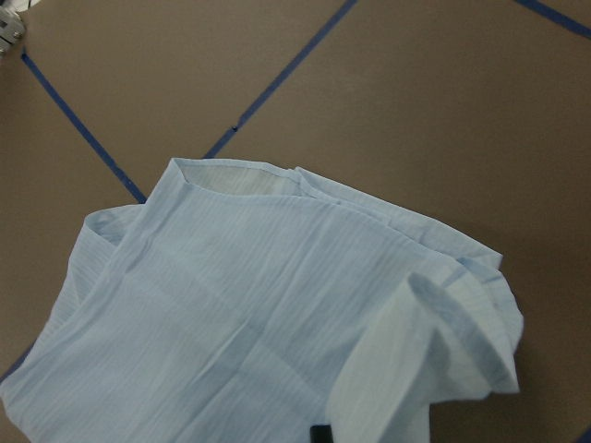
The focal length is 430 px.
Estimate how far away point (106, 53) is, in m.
0.545
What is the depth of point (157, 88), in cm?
50.1
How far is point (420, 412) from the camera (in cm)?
27.2
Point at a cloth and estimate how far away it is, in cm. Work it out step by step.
Pixel: (218, 309)
Endpoints: (56, 300), (514, 300)
Apparent size = 514 - 56 = 458 px
Real size ≈ 44.9 cm
Depth = focal length * real size / apparent size = 430 * 44.9 / 458 = 42.2 cm
